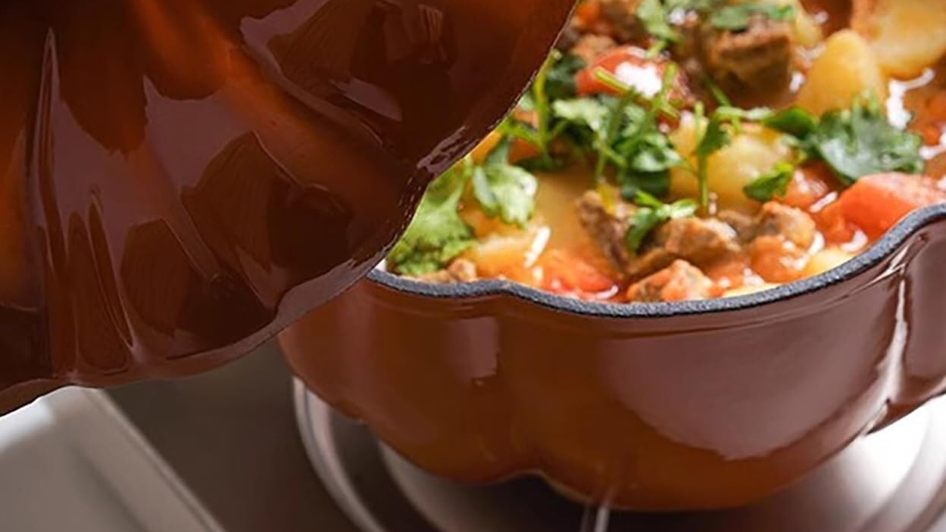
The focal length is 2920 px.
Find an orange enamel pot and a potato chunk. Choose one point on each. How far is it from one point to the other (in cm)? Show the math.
Orange enamel pot: pixel (863, 309), depth ≈ 70.9 cm
Potato chunk: pixel (728, 162), depth ≈ 84.2 cm
Gap in the image plane ≈ 3.9 cm
Depth gap = 84.2 - 70.9 = 13.3 cm
Total distance = √(gap in the image plane² + depth gap²) = √(3.9² + 13.3²) = 13.9 cm
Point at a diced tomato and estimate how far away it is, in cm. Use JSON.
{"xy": [883, 202], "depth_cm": 82.3}
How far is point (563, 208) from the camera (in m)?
0.845
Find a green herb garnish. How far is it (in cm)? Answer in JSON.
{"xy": [864, 142], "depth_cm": 85.3}
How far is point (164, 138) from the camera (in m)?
0.620
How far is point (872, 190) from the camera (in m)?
0.825
